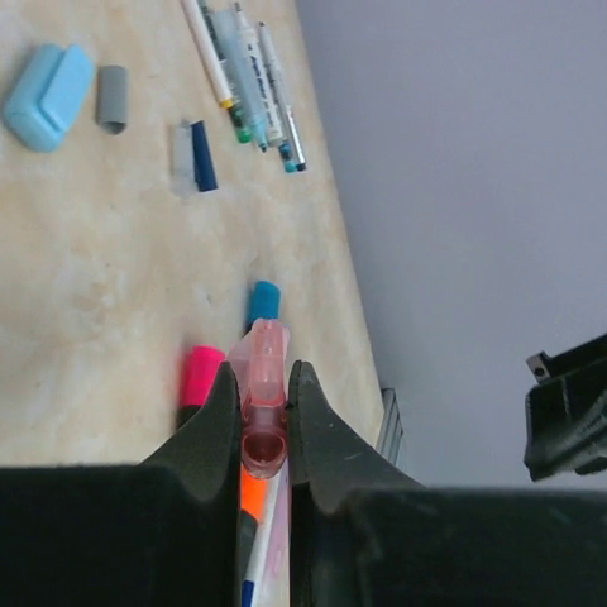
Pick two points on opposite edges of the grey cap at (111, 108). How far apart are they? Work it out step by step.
Actual span ≈ 3.1 cm
Endpoints: (111, 66), (111, 133)
Span in the image = 133 - 66 = 67 px
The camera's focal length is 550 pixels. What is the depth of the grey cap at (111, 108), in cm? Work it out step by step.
Depth = focal length * actual span / span in the image = 550 * 3.1 / 67 = 25.4 cm
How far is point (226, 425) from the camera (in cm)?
9.9
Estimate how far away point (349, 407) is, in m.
0.586
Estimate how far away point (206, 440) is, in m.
0.092
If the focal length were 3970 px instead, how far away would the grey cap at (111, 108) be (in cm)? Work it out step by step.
Depth = focal length * actual span / span in the image = 3970 * 3.1 / 67 = 183.7 cm
